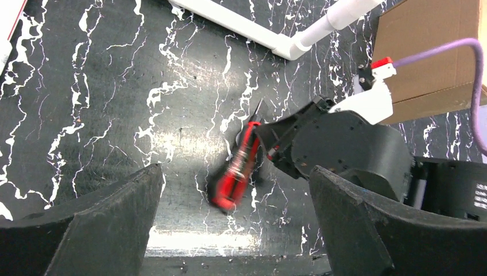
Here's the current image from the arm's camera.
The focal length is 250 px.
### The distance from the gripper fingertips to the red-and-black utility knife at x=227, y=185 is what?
About 0.181 m

